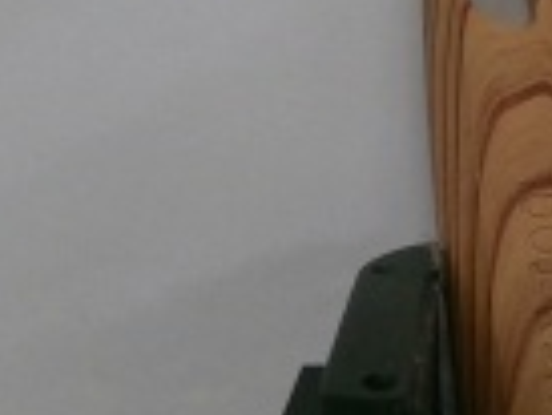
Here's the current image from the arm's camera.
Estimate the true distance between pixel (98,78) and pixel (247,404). 0.050 m
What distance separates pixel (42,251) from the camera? 0.124 m
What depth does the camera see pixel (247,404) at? 0.112 m
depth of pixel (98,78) 0.129 m
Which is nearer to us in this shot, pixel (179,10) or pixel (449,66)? Pixel (449,66)
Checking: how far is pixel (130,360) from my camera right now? 0.117 m
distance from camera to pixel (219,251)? 0.118 m
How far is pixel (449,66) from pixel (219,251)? 0.041 m
